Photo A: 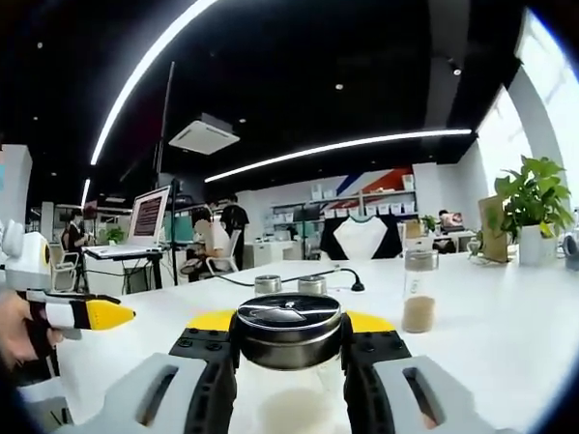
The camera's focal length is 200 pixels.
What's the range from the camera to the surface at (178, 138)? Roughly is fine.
278 cm
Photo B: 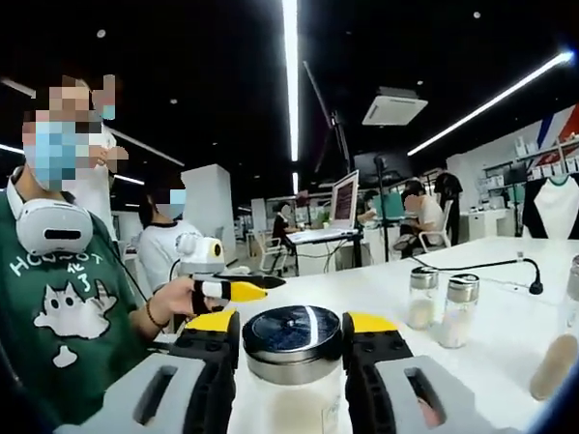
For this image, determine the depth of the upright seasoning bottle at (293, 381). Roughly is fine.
7 cm
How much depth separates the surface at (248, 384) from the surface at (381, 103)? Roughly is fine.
224 cm
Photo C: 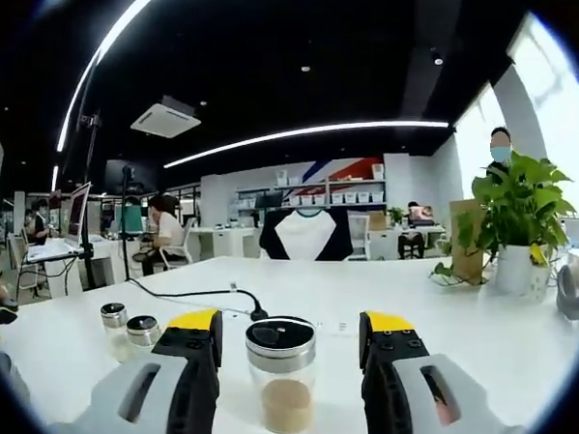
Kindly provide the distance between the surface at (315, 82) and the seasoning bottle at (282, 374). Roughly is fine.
293 cm
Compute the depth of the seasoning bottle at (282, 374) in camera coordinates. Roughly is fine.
11 cm
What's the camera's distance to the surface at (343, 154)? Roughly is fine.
480 cm
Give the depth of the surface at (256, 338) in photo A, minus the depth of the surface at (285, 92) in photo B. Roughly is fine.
-238 cm
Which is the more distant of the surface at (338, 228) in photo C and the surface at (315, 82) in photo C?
the surface at (315, 82) in photo C
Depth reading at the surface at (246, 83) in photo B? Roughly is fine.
215 cm
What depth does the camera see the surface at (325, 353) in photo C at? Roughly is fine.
25 cm
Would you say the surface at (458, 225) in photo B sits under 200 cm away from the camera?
no
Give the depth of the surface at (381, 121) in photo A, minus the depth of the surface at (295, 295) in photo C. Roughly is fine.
248 cm
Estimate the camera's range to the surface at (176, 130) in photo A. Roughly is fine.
270 cm
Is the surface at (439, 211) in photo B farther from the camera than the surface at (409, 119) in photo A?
no
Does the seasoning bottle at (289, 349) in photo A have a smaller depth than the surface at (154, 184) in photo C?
yes
